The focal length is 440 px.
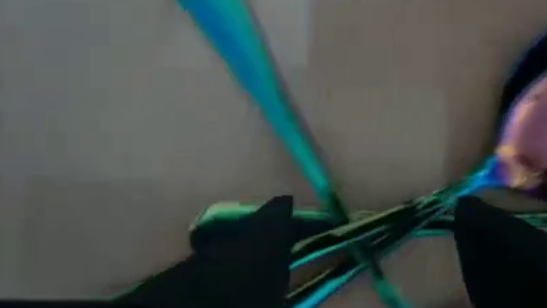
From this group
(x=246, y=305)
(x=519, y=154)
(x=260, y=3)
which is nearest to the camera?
(x=246, y=305)

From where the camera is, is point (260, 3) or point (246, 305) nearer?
point (246, 305)

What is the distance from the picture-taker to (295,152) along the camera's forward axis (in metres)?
0.127

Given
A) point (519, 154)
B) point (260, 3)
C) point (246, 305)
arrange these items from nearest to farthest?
point (246, 305)
point (519, 154)
point (260, 3)

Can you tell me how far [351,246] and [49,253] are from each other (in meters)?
0.087

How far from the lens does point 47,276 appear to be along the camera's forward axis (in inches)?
5.32

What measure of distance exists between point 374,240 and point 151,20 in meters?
0.092

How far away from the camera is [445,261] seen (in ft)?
0.397

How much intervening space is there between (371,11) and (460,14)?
2.7cm

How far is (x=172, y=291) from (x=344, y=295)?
0.239ft

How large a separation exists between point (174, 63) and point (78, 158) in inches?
1.54

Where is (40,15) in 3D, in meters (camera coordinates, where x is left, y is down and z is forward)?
(0.069, -0.041, 0.138)

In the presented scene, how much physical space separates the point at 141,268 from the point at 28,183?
41 millimetres

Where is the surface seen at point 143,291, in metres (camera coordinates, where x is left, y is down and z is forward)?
(0.018, 0.020, 0.066)

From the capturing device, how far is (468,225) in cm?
9.0

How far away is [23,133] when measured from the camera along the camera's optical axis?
0.137 m

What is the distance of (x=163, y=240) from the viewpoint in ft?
0.431

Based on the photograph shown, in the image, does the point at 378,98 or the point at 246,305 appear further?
the point at 378,98

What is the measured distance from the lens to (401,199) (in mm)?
124

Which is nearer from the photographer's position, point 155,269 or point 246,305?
point 246,305

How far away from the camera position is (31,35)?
0.452 ft

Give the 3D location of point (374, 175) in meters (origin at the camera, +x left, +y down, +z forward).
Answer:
(-0.029, 0.006, 0.125)

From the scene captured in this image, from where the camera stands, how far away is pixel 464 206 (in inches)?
3.73
